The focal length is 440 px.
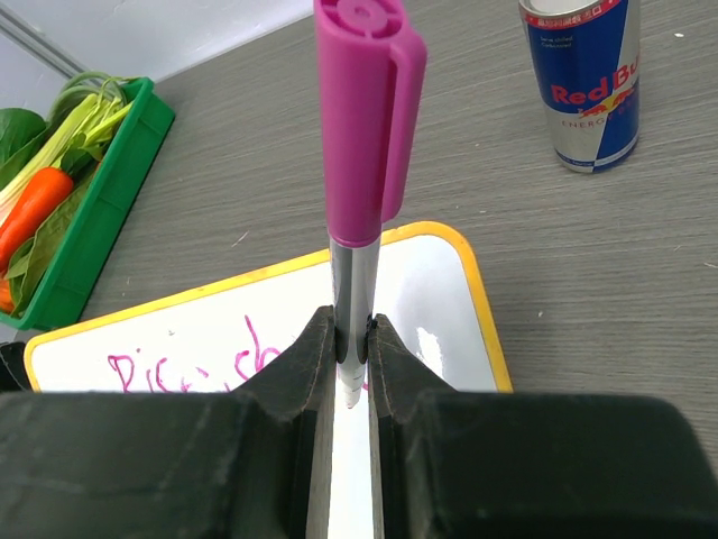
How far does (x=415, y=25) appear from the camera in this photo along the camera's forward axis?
451 mm

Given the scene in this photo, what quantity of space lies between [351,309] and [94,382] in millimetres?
235

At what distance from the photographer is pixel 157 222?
21.87 inches

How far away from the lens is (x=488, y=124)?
35.9 centimetres

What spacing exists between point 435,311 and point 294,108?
391 mm

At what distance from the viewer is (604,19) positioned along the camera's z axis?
19.8cm

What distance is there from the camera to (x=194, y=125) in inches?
23.92

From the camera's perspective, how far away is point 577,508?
0.097 feet

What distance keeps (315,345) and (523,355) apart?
0.208 metres

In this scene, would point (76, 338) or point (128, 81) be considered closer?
point (76, 338)

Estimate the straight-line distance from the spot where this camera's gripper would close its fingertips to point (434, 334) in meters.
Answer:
0.053

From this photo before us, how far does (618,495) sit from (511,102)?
0.374 m

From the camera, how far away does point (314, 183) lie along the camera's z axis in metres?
0.437

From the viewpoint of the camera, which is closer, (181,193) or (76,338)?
(76,338)

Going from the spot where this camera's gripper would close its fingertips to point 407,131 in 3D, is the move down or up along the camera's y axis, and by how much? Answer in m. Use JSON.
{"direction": "up", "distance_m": 0.038}

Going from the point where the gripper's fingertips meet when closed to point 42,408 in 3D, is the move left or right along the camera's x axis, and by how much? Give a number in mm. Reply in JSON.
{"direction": "left", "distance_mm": 22}

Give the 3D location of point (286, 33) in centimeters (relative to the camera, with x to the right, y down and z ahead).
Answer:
(-9.8, -31.3, 57.9)

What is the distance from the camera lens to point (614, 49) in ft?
0.695

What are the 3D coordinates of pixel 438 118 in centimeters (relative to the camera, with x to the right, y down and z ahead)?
(6.8, -13.3, 38.8)

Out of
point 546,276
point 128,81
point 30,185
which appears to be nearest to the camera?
point 546,276

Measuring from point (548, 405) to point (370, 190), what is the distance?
0.154ft

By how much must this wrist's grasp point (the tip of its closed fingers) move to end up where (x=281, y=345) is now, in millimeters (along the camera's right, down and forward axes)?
(-37, 20, 68)

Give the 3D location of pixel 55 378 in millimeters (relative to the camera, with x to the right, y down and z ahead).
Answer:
(-195, 70, 278)

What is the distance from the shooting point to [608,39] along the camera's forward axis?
0.679 ft

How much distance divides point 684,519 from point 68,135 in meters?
0.732

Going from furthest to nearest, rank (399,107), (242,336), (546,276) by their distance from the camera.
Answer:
(546,276), (242,336), (399,107)

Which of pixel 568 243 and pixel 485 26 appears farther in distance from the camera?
pixel 485 26
